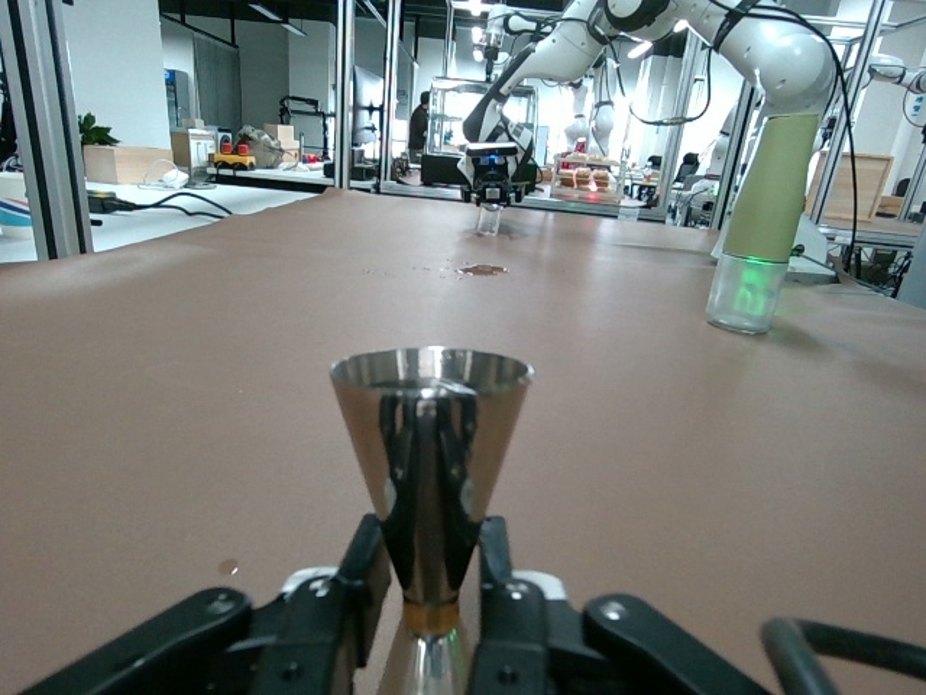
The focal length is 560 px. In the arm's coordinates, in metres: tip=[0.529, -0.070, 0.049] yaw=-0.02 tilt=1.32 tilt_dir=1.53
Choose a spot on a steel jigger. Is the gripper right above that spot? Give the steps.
Steel jigger: pixel (430, 464)
Going straight down, the gripper lands at: (432, 565)
Error right in the picture: about -0.001 m
Error up in the picture: about -0.035 m, after correcting for the viewing angle (in raw pixels, the point is above the landing spot)
Picture right, in the arm's axes = (cos(yaw), sin(yaw)) = (cos(-0.02), sin(-0.02)) = (1.000, -0.020)
Picture up, in the arm's axes = (-sin(yaw), cos(yaw)) = (0.020, 1.000)
Move = error right * picture right + error up * picture up = -0.001 * (1.000, -0.020) + (-0.035) * (0.020, 1.000) = (-0.002, -0.035) m
Target = tip + move = (0.529, -0.070) + (-0.002, -0.035) = (0.527, -0.105) m
Distance to move = sqrt((-0.002)^2 + (-0.035)^2) = 0.035 m
Lined up (within 0.02 m)? 0.035 >= 0.02, so no
